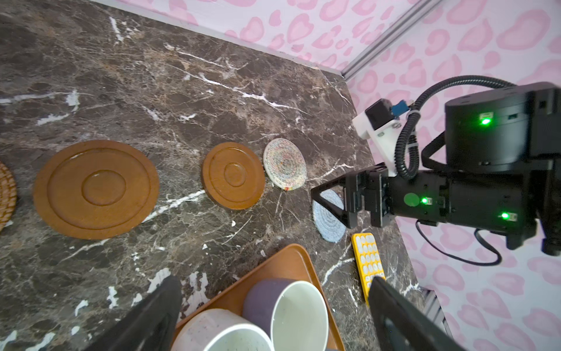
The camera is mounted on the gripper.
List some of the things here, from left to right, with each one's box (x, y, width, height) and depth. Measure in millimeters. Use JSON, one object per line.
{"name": "round brown plate", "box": [34, 140, 125, 99], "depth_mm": 225}
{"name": "brown tray", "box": [174, 244, 171, 107], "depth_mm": 345}
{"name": "round brown plate", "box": [201, 142, 64, 67], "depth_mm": 327}
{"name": "purple cup", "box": [242, 278, 87, 73], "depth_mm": 288}
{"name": "round patterned coaster", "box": [263, 138, 44, 53], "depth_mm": 398}
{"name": "yellow pill organizer", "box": [352, 233, 34, 71], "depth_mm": 444}

